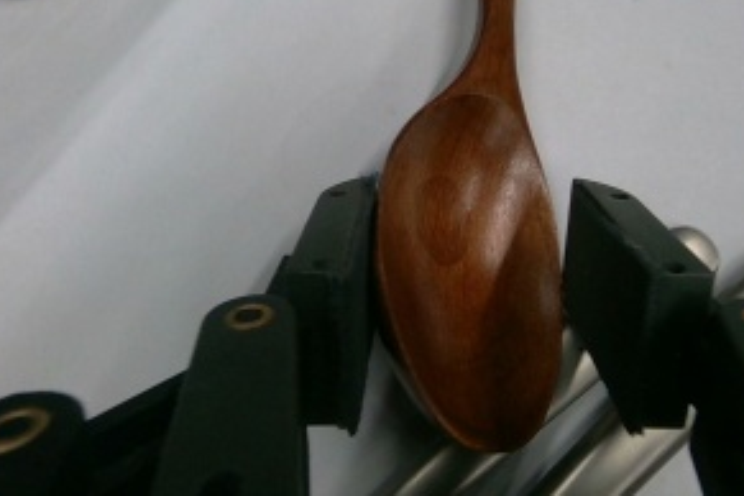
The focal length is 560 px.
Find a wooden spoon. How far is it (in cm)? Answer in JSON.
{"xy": [466, 249], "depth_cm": 8.8}
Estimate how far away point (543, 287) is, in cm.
8.9
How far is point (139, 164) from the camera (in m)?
0.122
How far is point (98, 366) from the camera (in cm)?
10.4
